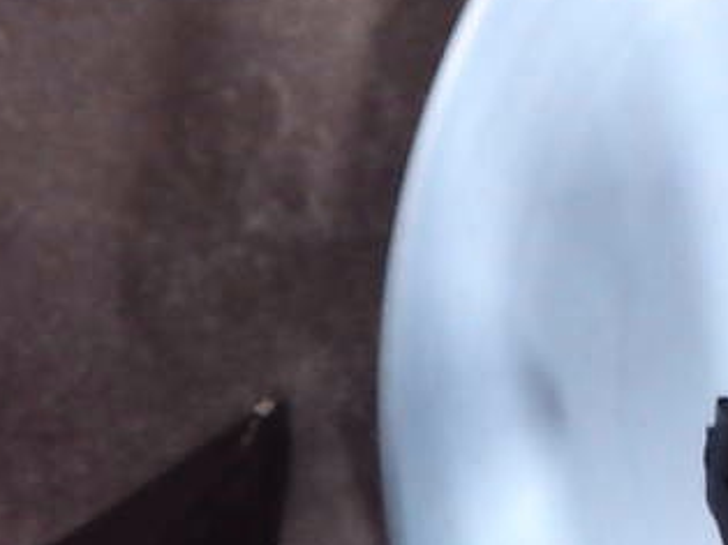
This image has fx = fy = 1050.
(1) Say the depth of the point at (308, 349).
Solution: Approximately 14.4cm.
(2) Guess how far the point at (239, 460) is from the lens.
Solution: I'd estimate 11.6cm.
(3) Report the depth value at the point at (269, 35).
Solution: That's 14.5cm.
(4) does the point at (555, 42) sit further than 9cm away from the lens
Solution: yes
